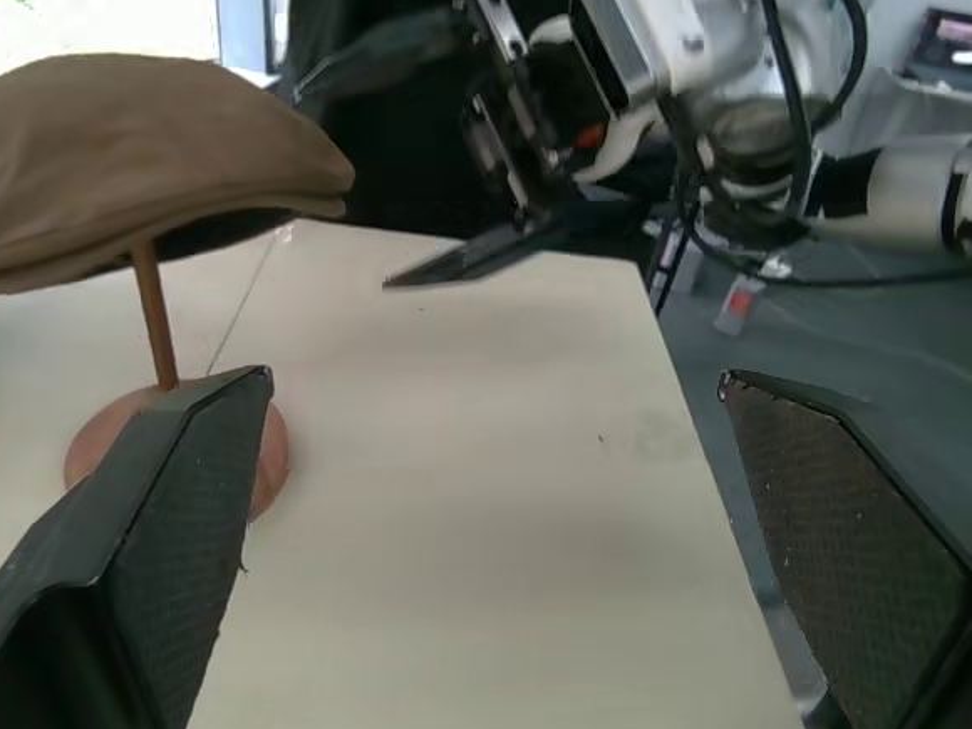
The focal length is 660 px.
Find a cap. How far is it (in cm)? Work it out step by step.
Pixel: (101, 166)
Edge pixels: (82, 54), (132, 252)
Span in pixels = √((132 − 82)² + (252 − 54)²) = 204 px
Physical span ≈ 8.9 cm
Distance = focal length × physical span ÷ span in pixels = 660 × 8.9 ÷ 204 = 28.8 cm
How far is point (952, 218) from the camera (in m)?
0.353
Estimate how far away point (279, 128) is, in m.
0.282
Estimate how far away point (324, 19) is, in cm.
75.9
